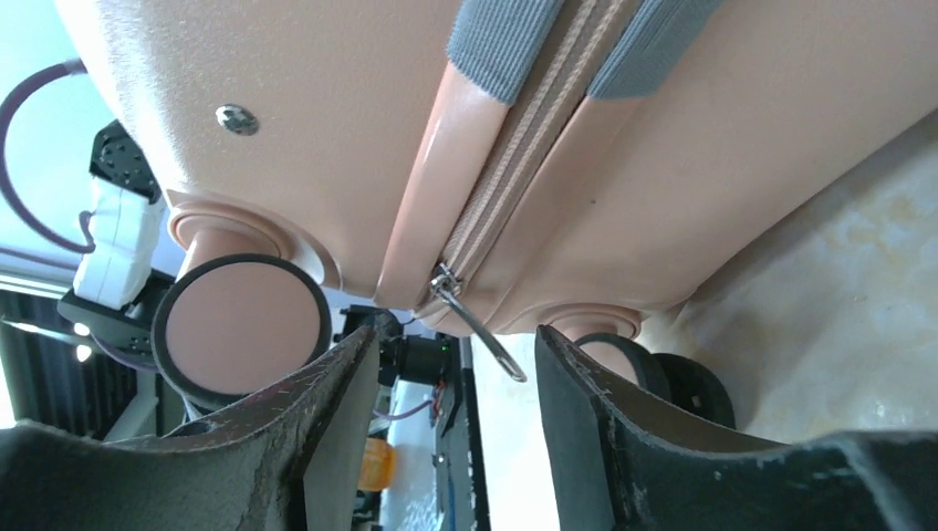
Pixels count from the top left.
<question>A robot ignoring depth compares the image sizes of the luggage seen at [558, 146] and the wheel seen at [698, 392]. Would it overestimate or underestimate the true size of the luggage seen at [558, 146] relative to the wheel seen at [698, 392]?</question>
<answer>overestimate</answer>
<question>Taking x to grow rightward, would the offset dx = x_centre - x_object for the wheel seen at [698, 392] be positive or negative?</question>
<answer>negative</answer>
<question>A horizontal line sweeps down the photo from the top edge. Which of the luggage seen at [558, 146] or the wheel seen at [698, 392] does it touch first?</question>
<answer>the luggage</answer>
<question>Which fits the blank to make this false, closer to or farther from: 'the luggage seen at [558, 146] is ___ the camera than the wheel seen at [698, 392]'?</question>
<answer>farther from</answer>
